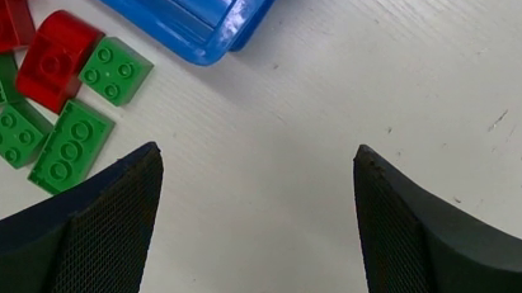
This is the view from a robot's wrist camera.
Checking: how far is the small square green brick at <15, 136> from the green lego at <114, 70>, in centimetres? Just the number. 8.2
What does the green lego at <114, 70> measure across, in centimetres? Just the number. 3.4
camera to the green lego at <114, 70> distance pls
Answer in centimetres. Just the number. 30.8
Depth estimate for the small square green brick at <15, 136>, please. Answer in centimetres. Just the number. 32.1
